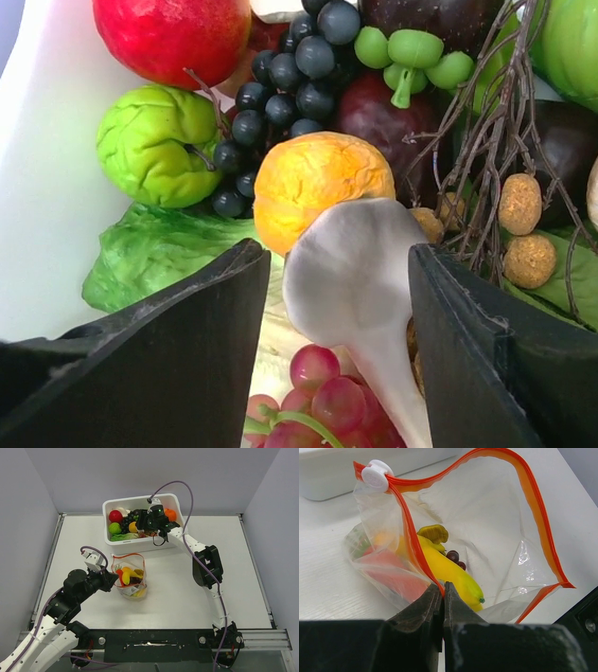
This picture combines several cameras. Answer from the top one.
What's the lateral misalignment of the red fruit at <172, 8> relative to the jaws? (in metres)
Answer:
0.073 metres to the left.
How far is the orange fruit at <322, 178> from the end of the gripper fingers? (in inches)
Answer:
1.3 inches.
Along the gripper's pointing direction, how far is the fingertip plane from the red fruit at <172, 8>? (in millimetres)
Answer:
108 millimetres.
